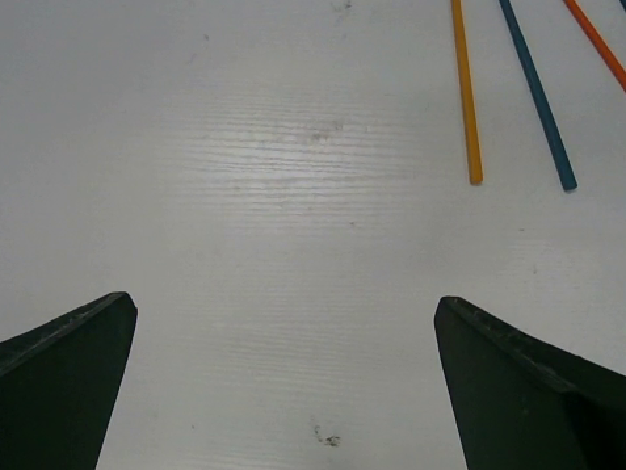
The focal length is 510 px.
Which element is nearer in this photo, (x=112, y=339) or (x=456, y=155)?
(x=112, y=339)

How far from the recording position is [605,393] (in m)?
0.077

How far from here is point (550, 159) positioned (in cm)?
31.3

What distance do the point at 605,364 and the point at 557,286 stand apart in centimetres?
5.1

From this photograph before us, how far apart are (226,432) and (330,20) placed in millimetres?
266

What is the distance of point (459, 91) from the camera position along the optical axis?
0.323 meters

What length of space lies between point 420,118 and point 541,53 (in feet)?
0.283

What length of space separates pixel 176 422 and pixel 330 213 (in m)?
0.157

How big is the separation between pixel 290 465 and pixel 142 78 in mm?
262

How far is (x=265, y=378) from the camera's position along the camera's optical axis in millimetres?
305

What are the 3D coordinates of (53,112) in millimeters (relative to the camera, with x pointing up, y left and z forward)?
(82, 173, 338)

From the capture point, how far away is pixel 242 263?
31.6 centimetres

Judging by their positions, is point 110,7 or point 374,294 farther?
point 110,7

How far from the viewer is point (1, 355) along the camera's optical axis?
0.094 meters

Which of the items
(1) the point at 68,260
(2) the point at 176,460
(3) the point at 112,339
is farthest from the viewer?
(1) the point at 68,260

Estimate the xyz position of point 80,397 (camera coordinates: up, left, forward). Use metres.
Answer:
(-0.037, 0.053, 0.114)

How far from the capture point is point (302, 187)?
0.320m

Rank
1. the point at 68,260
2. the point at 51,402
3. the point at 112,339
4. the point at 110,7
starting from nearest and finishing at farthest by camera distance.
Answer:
the point at 51,402
the point at 112,339
the point at 68,260
the point at 110,7

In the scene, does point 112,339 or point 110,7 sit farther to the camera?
point 110,7

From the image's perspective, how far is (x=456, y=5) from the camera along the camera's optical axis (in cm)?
32.9

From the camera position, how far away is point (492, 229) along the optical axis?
0.309 metres

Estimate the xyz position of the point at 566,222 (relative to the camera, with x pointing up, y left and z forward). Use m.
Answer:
(0.007, -0.151, 0.307)

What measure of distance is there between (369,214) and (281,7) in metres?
0.149
